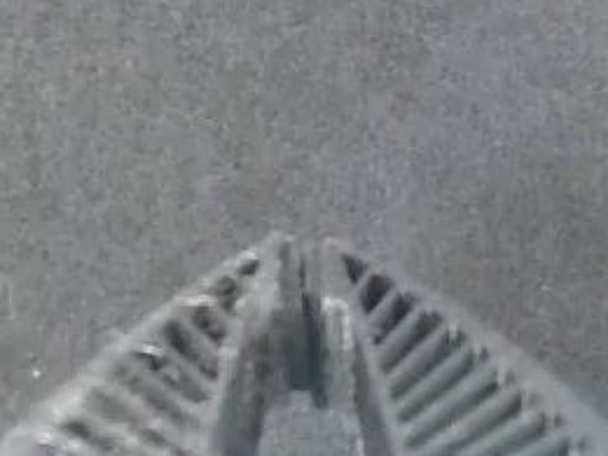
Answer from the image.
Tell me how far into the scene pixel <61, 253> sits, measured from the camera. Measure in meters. Around 0.178 m.
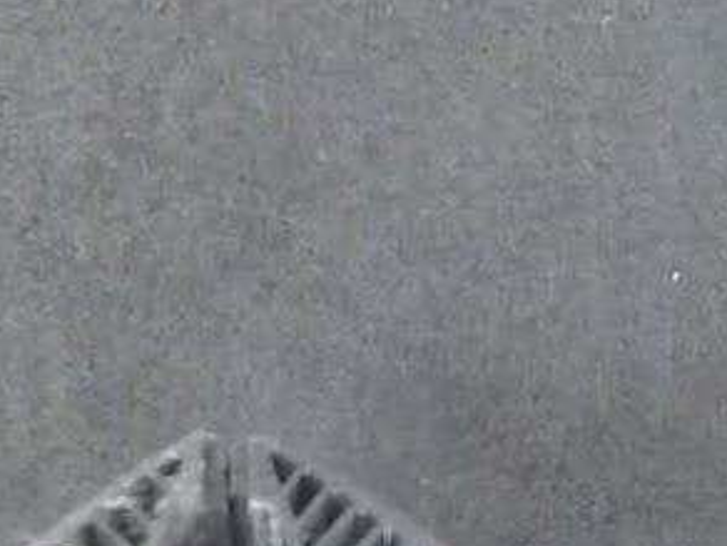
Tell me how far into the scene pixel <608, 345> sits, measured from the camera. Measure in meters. Around 0.186 m.
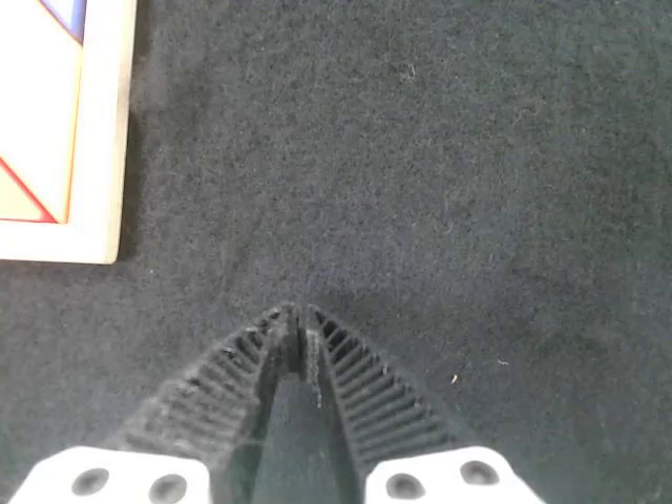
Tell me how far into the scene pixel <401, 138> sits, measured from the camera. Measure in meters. Around 0.142 m.
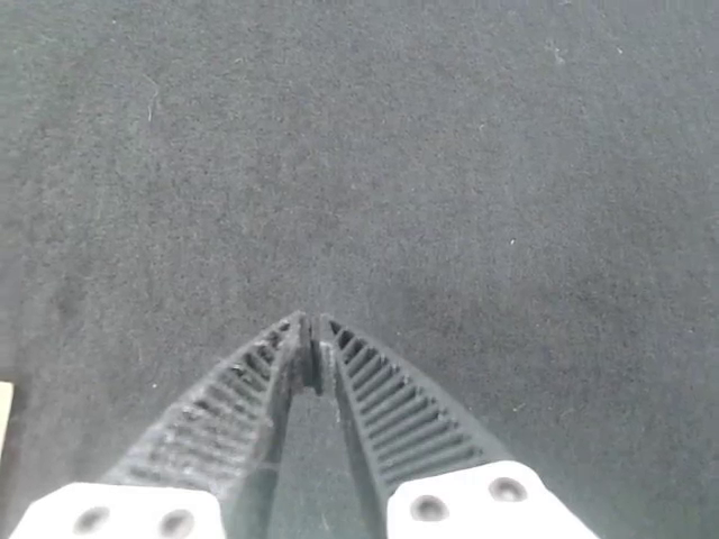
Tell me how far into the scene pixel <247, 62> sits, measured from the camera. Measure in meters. Around 0.202 m.
